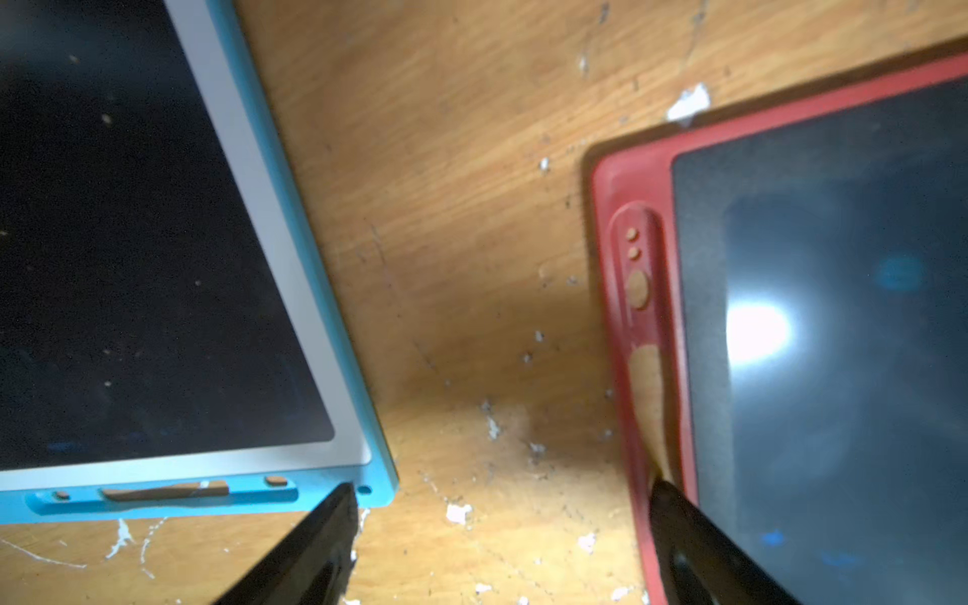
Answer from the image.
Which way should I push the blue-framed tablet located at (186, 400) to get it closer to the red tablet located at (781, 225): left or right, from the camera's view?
right
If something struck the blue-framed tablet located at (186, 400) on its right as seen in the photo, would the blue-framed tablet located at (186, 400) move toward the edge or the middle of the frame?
the edge
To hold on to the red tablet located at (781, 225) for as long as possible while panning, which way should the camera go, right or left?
right
